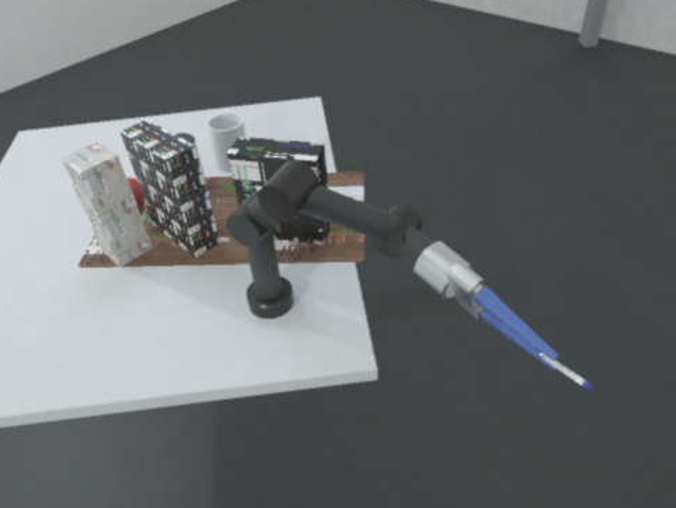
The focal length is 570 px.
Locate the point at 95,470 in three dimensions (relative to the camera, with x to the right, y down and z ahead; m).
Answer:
(-0.622, 0.554, 1.446)

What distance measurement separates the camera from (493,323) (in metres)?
0.830

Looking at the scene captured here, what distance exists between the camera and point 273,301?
93.9cm

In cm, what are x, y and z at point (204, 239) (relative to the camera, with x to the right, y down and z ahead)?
(-25.2, -2.7, 107.6)

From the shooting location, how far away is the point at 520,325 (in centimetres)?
75.8

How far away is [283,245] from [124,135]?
1.137 ft

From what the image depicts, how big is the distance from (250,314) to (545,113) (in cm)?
212.4

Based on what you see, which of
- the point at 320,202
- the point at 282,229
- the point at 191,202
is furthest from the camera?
the point at 282,229

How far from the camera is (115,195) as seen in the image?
99.9 centimetres

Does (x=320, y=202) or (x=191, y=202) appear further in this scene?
(x=191, y=202)

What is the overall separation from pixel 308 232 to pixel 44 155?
30.38 inches

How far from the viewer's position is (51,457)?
147.8 cm

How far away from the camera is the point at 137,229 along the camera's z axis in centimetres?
106.6

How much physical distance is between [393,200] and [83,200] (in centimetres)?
138.4

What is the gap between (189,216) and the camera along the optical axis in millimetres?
1024

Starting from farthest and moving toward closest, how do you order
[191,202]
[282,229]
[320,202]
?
[282,229], [191,202], [320,202]

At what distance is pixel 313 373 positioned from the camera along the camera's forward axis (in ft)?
2.857

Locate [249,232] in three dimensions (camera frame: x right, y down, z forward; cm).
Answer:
(-13.0, -3.1, 83.3)

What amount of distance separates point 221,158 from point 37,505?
3.175 feet

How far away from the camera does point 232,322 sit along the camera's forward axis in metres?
0.957

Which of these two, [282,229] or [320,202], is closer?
[320,202]

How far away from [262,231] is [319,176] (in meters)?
0.208
